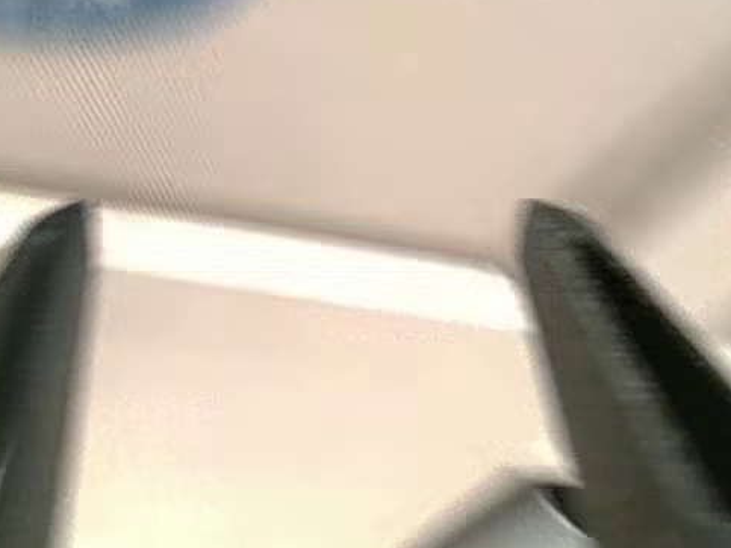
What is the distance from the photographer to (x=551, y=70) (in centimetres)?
21.7

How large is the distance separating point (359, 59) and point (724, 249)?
0.424 ft

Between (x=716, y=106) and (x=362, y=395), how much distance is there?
136 mm

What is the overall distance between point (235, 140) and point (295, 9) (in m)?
0.043

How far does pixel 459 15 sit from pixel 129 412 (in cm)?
16.7

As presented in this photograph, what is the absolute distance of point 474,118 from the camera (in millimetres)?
229

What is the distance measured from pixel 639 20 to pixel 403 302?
99 millimetres

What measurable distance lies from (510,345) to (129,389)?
11.4cm

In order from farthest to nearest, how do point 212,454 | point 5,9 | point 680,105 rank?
point 212,454 > point 680,105 > point 5,9

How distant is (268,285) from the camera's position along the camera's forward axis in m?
0.254

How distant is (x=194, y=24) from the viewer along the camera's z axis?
0.191 metres

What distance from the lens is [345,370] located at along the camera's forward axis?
298 millimetres

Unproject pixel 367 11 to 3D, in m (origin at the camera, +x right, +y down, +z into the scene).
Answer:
(0.000, -0.051, 0.194)

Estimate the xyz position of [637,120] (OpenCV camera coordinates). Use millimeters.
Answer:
(61, -35, 234)

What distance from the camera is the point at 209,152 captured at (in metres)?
0.228

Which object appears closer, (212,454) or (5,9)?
(5,9)

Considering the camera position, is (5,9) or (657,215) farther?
(657,215)

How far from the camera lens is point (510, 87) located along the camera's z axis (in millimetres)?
220

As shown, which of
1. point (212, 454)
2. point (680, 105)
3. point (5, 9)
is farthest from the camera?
point (212, 454)

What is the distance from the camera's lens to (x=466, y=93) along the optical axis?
221 mm

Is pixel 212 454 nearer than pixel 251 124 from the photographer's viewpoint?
No

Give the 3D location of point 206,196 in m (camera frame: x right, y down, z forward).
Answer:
(-0.040, -0.020, 0.242)

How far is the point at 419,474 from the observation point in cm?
37.4
